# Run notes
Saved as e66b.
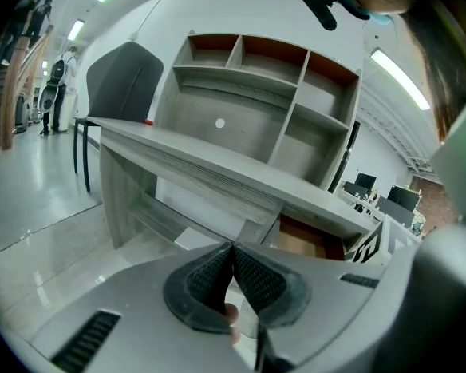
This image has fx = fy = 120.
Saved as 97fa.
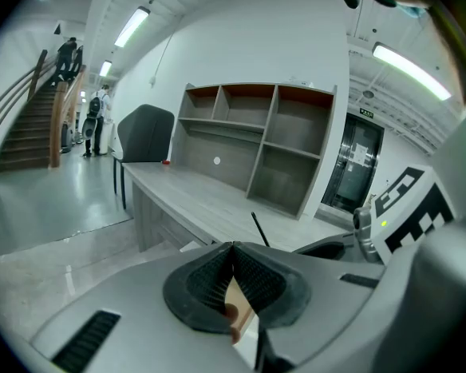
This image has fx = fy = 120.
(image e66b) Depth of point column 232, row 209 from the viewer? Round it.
23 cm
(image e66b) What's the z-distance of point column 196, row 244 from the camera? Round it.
50 cm
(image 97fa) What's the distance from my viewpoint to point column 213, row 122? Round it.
61 cm
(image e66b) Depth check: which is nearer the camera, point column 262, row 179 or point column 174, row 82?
point column 262, row 179
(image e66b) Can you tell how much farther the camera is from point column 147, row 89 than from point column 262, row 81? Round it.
7 cm
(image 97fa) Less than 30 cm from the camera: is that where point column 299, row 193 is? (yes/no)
no
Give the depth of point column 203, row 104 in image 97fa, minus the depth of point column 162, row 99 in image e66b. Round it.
26 cm
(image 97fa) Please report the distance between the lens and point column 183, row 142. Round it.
82 cm
